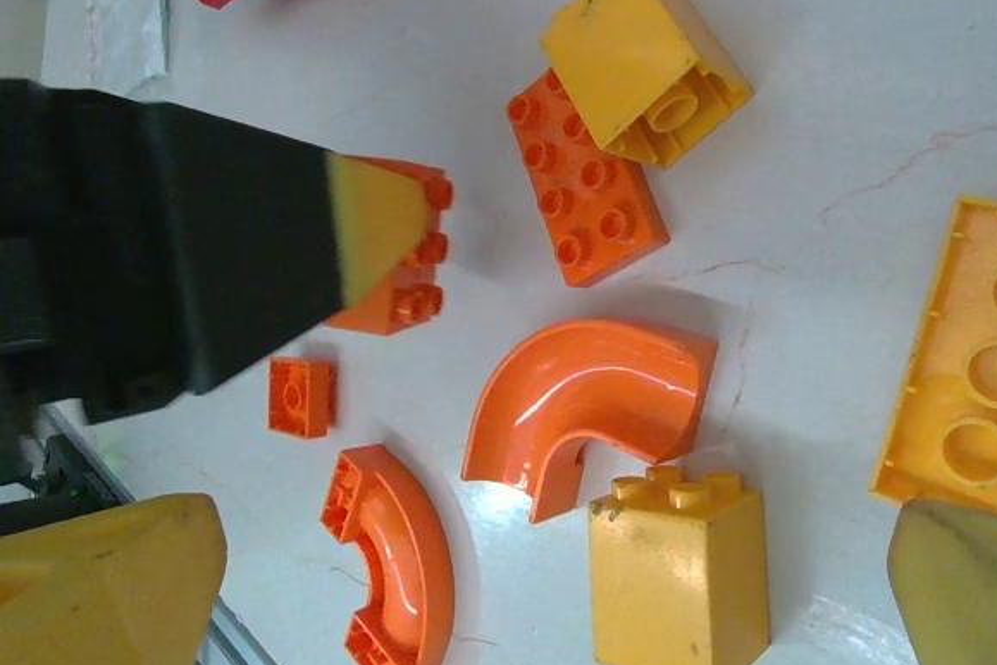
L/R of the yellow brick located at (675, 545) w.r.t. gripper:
right
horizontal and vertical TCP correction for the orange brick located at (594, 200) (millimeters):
right: 11; up: 9
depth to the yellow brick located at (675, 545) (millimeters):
147
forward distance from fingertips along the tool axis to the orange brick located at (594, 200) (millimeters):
112
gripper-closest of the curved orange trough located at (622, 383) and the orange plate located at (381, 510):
curved orange trough
